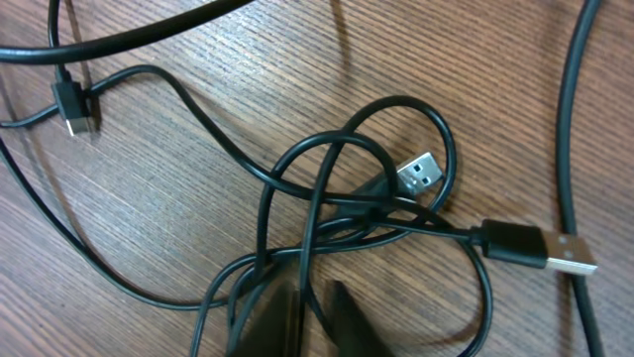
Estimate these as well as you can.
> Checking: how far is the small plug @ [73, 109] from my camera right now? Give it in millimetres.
139mm.
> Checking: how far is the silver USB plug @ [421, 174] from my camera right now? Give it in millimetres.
113mm.
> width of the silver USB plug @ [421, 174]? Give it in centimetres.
1.5cm.
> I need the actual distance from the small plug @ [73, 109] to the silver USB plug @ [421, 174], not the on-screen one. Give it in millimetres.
148mm.
